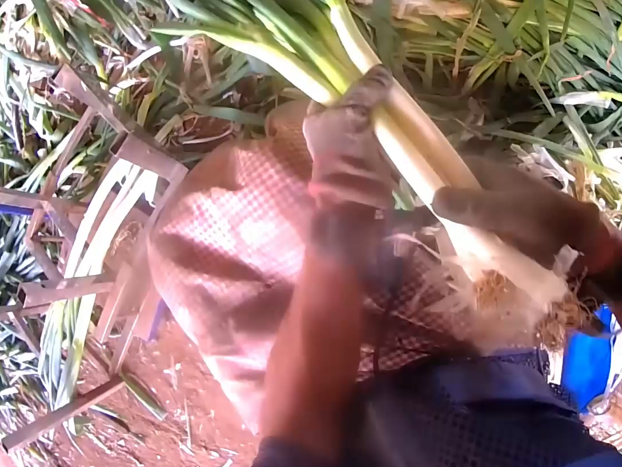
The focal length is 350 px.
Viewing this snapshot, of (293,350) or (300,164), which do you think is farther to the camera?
(300,164)

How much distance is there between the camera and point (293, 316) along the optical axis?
0.944 feet

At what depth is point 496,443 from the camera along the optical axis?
0.18 meters

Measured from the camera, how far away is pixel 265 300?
0.40m

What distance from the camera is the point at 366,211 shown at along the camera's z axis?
286 millimetres

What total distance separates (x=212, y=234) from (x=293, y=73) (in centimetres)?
20.1

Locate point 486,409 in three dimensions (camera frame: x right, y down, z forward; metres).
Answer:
(0.115, 0.128, 0.201)

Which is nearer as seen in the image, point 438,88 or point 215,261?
point 215,261

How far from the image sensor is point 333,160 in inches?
11.06

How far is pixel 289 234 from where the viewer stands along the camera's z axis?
0.36 meters

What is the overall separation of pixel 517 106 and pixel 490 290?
2.491 feet

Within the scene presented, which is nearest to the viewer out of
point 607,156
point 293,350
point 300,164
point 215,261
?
point 293,350

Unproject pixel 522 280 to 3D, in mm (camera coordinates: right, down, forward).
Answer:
(139, 34, 201)

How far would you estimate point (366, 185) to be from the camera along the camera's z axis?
0.930ft

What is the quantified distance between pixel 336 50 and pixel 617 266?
356mm

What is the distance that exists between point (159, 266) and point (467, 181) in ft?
1.19

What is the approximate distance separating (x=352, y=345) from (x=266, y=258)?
152 millimetres

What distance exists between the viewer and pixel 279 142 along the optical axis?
1.203 feet

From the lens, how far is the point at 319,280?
27.9 cm

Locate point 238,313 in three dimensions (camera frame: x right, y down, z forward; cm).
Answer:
(-8.8, 9.2, 39.7)

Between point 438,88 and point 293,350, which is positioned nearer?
point 293,350

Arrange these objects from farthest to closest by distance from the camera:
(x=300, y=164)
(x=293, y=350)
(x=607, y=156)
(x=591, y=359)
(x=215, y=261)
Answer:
(x=607, y=156) → (x=591, y=359) → (x=215, y=261) → (x=300, y=164) → (x=293, y=350)

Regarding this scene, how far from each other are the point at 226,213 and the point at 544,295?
32.1cm
